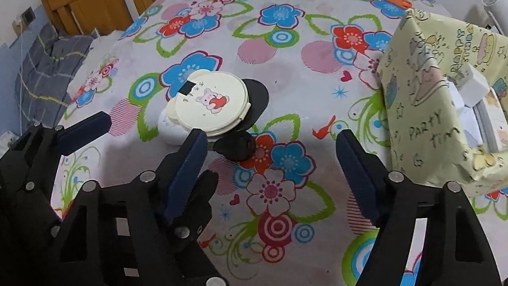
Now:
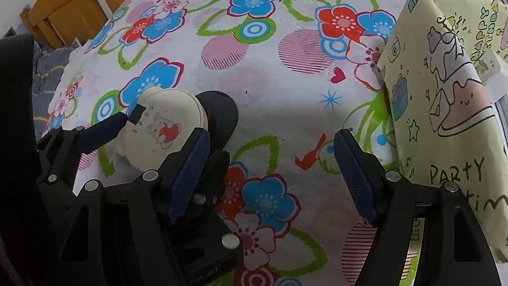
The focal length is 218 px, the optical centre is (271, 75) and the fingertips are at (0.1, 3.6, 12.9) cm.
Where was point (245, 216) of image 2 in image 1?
[272, 171]
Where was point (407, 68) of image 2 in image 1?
[397, 69]
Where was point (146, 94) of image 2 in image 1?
[194, 74]
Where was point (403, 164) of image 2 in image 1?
[393, 140]
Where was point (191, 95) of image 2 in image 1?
[237, 77]
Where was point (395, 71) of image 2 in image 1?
[389, 73]
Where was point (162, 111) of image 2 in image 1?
[211, 86]
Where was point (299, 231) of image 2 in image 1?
[314, 184]
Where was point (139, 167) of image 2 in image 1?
[190, 126]
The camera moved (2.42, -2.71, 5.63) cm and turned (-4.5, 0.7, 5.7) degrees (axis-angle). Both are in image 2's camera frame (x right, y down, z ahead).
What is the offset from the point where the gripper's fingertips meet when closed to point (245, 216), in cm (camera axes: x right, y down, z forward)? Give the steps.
Same point in image 1: (272, 171)
Lens distortion: too large to triangulate
Depth: about 12.5 cm
Right of the camera: about -1.8 cm
Down from the camera: about 9.5 cm
Offset = (right, down, depth) - fingertips = (-1.8, 9.5, 12.5) - (0.1, 3.6, 12.9) = (-1.9, 5.9, -0.4) cm
Would the fingertips close on that exact spot? no
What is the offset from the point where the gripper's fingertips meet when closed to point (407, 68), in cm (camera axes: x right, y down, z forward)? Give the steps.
Same point in image 1: (397, 69)
Lens distortion: too large to triangulate
Depth: about 12.2 cm
Right of the camera: about 8.9 cm
Down from the camera: about -0.5 cm
Offset = (right, down, depth) - fingertips = (8.9, -0.5, 12.2) - (0.1, 3.6, 12.9) = (8.8, -4.1, -0.7) cm
Would the fingertips close on that exact spot? no
